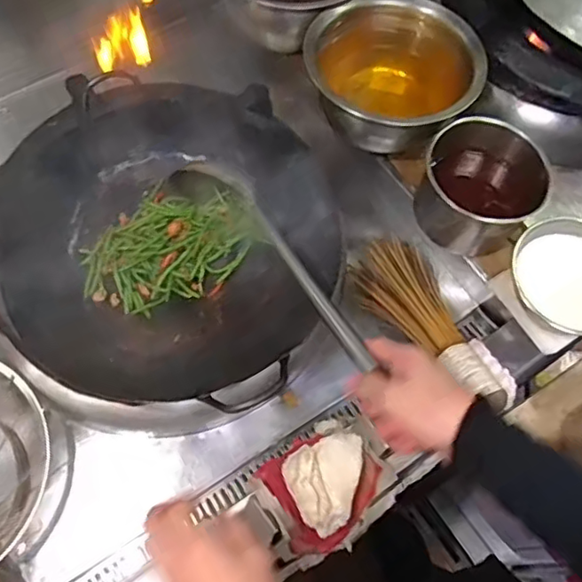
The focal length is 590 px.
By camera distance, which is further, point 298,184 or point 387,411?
point 298,184

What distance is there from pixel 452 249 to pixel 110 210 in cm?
50.4

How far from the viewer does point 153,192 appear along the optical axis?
0.861 metres

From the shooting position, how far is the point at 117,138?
0.841 metres

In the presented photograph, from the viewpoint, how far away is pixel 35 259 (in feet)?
2.411

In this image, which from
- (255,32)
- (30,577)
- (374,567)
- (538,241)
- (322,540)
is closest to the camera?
(322,540)

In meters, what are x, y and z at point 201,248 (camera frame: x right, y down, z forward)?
(-0.127, -0.060, 0.834)

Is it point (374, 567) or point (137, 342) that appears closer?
point (137, 342)

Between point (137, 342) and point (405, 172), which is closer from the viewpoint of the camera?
point (137, 342)

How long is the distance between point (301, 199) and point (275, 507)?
1.231ft

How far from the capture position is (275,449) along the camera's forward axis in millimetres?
836

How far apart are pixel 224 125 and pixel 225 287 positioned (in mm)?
231

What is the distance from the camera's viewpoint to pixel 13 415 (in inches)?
32.64

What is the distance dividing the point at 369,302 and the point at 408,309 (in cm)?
6.7

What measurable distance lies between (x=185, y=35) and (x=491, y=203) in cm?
79.4

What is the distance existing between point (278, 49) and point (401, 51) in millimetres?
213

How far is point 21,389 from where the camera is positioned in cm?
77.5

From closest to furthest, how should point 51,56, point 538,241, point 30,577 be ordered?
point 30,577 < point 538,241 < point 51,56

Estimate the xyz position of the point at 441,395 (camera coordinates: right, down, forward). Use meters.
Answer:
(0.127, 0.088, 0.507)

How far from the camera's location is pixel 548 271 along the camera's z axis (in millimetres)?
903

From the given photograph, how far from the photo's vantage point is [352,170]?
104.6cm

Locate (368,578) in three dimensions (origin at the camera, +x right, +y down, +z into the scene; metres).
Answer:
(0.174, 0.647, 1.369)

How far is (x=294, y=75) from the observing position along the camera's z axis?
1.007 m
